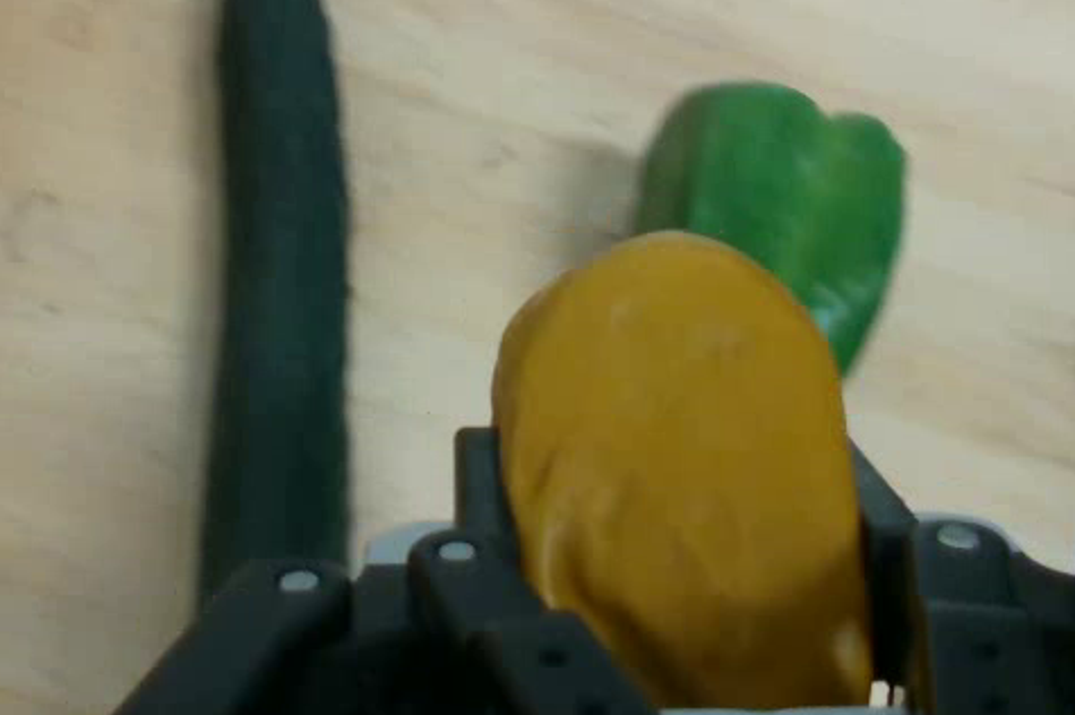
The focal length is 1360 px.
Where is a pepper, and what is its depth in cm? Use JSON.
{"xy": [793, 204], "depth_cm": 34.1}
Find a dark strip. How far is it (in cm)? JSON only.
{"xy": [277, 250], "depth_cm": 34.8}
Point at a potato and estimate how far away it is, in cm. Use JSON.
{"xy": [684, 455], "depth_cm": 16.7}
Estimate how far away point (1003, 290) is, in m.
0.411
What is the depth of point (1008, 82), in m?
0.433
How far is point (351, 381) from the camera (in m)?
0.373
